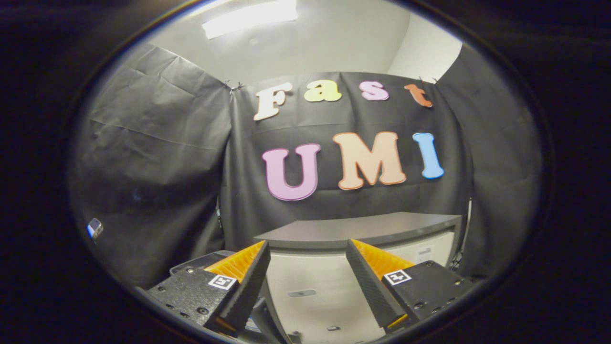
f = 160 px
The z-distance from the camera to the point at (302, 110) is 64.4cm.
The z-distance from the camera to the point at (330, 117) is 61.9cm.
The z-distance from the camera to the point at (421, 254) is 17.9cm.
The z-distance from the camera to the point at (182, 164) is 52.8cm.
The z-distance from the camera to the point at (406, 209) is 53.0cm.
